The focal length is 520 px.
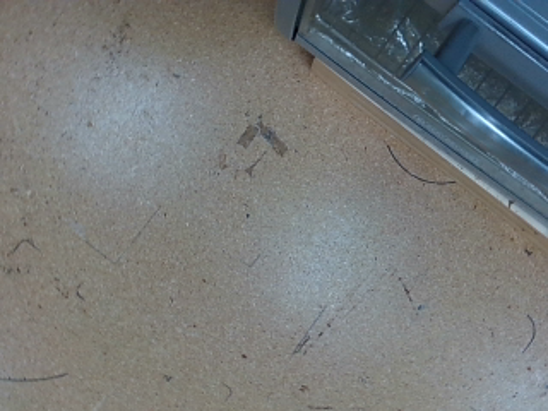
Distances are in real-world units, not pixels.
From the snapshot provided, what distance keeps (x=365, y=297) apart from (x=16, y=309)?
1.138 ft

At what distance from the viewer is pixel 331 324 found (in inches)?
20.74

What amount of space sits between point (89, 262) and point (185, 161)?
0.138m

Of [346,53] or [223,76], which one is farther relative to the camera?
[223,76]

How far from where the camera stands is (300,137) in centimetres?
51.0

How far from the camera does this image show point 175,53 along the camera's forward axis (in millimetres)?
503

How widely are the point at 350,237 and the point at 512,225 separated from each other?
0.516ft

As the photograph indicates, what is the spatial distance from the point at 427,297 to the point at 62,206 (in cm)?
37.1

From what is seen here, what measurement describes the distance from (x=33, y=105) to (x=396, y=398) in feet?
1.508

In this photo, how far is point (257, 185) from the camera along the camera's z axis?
0.514 m

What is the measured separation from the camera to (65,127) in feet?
1.667

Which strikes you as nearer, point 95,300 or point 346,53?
point 346,53

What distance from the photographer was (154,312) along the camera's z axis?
0.524 metres

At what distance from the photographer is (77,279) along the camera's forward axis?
0.521 metres

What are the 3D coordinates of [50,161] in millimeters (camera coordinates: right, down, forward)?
(-224, -40, 511)

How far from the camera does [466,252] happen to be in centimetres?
52.2

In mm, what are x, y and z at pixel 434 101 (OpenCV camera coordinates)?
(77, -51, 265)

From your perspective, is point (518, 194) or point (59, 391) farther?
point (59, 391)

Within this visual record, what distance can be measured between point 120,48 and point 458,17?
34.0 centimetres

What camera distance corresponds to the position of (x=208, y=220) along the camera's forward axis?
517 millimetres

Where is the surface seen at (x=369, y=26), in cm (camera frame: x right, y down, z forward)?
(7.0, -14.3, 42.6)
